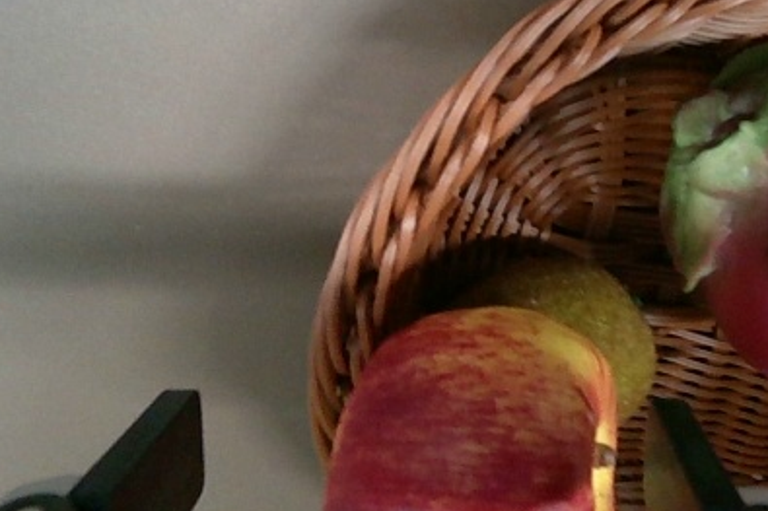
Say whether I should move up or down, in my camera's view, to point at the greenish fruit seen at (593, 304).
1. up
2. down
1.
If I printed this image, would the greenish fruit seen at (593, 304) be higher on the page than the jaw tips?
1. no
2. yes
2.
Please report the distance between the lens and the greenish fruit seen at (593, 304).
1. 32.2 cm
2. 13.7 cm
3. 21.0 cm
3.
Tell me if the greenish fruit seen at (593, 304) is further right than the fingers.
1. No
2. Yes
2.
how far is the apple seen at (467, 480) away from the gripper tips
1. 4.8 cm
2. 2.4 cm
2.
